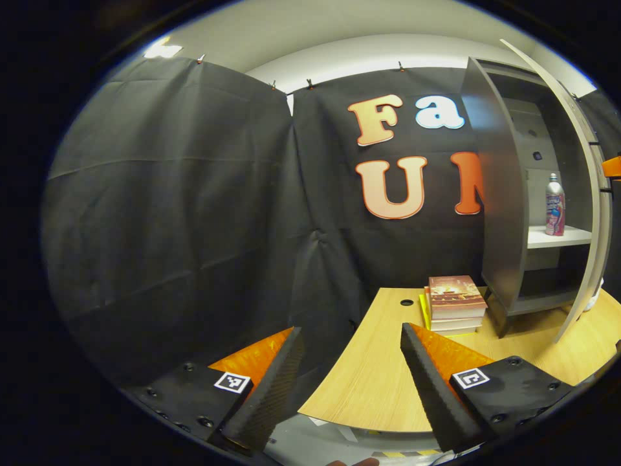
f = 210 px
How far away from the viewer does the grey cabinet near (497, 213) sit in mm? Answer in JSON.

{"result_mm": 422}

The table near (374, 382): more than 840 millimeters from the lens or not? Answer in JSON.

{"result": false}

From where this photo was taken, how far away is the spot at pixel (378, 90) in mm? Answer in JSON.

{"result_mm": 803}

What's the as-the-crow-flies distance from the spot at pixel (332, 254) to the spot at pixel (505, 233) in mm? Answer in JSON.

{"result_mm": 802}

